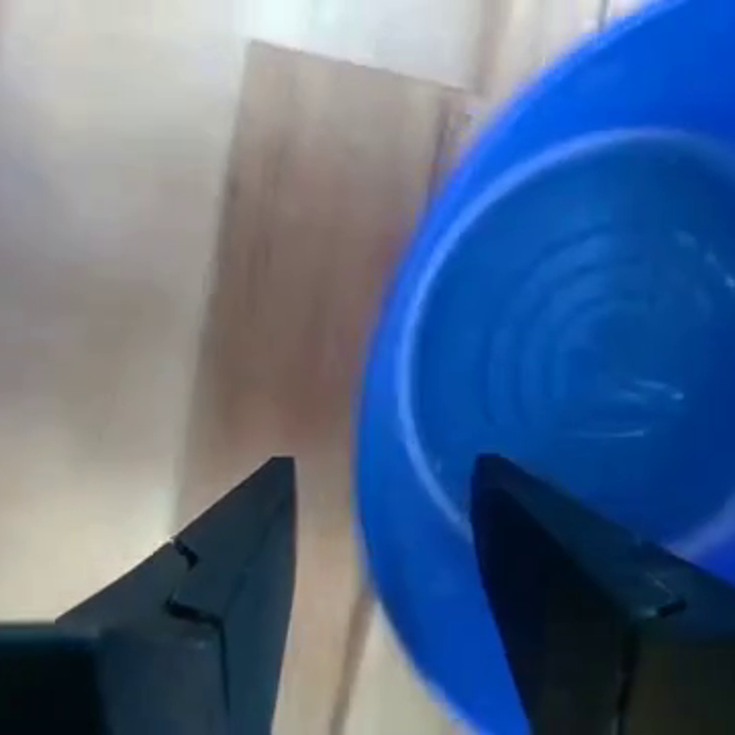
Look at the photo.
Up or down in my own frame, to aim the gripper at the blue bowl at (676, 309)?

Up.

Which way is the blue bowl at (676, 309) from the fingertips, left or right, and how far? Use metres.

Right 0.050 metres.

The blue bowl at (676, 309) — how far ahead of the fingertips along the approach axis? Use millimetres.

Roughly 15 millimetres.

